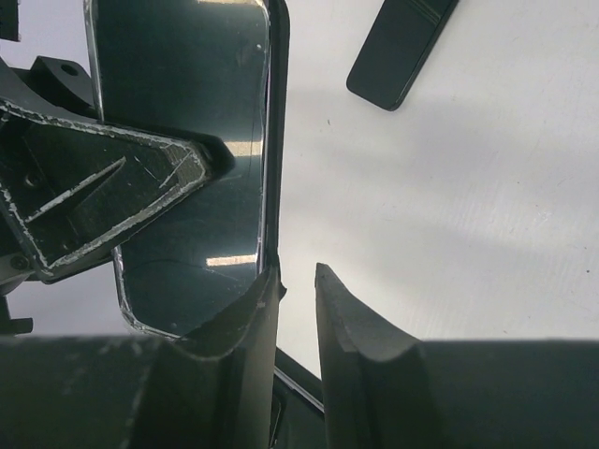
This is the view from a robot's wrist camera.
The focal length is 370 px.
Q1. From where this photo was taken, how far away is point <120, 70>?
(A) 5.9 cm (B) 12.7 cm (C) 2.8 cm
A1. B

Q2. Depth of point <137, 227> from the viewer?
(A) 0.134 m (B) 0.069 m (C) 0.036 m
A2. A

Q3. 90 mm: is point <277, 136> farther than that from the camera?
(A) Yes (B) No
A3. A

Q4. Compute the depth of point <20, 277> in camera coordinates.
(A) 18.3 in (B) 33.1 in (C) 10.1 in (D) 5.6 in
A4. D

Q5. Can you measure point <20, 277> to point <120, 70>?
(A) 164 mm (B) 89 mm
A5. B

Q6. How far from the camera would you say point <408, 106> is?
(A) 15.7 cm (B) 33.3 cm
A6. B

